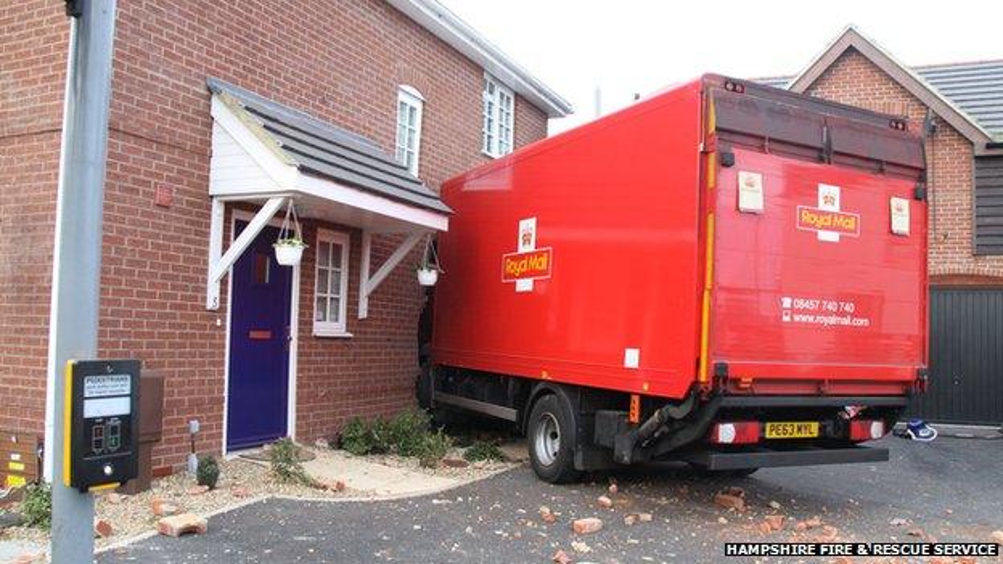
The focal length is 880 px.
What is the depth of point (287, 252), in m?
7.94
